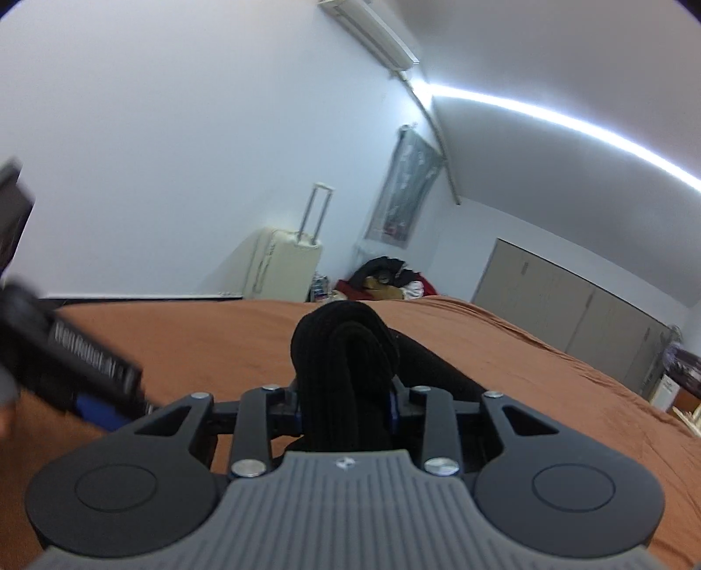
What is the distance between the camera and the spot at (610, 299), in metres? around 2.96 metres
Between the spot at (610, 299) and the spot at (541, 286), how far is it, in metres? around 0.93 metres
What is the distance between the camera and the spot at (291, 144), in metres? around 1.72 metres
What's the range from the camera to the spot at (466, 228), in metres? around 3.89 metres
